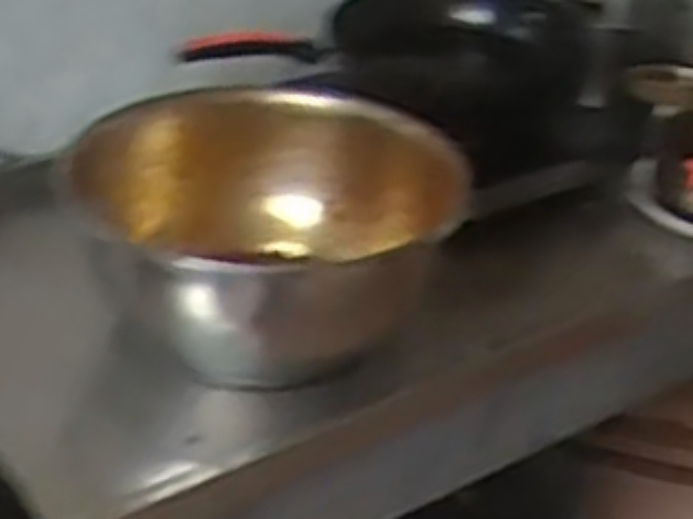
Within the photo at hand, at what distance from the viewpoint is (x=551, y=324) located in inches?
50.71

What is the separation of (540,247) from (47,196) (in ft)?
1.749

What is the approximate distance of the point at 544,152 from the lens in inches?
64.66

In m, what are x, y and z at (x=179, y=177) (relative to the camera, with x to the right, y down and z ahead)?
(-0.177, -0.087, 1.320)

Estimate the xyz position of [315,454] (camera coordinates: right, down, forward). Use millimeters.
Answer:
(-29, 178, 1161)

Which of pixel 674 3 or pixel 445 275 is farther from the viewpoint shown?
pixel 674 3

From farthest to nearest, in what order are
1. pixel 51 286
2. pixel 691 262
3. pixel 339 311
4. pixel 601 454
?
pixel 601 454, pixel 691 262, pixel 51 286, pixel 339 311

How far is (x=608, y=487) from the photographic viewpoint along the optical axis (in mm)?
1797

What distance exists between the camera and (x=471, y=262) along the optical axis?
4.399ft

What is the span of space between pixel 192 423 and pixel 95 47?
54.1 centimetres

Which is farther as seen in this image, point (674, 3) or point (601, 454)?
point (601, 454)

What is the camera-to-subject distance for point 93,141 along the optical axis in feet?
4.115

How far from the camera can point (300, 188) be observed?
132.9 centimetres

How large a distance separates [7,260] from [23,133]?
29.7 centimetres

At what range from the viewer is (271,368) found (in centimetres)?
114.6

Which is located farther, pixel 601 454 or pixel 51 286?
pixel 601 454

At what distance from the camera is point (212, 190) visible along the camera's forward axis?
4.378 ft

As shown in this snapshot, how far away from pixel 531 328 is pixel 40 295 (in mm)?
494

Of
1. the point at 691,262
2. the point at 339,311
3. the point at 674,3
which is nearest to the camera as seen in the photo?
the point at 339,311

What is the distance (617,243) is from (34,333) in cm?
63.3

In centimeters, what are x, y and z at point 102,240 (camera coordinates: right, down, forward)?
(-20.8, -1.6, 106.1)

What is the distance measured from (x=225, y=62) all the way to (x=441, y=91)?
12.45 inches

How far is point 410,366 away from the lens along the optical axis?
1.209 meters
